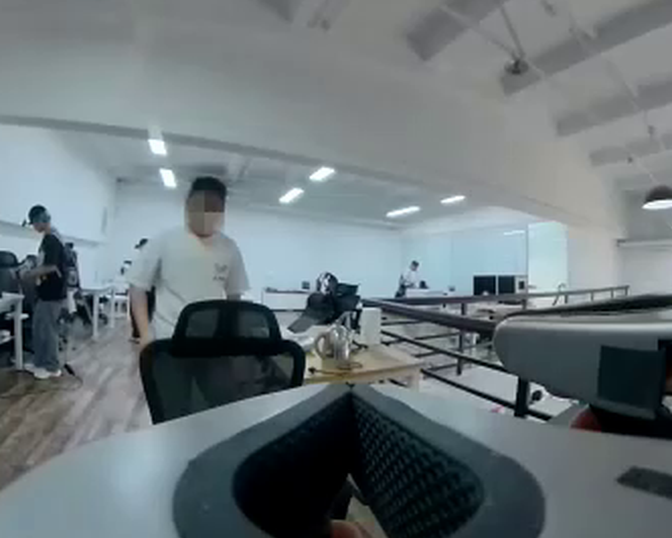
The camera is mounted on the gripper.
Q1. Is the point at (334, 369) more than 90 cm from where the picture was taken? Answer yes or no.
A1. Yes

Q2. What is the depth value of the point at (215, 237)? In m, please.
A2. It's about 1.440 m away.

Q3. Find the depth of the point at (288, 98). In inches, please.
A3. That's 85.4 in.

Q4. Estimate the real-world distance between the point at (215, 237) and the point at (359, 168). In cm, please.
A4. 151.7 cm

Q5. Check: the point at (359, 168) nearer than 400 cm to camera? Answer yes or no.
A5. Yes

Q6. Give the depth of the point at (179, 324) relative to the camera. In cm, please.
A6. I'd say 83.7 cm.

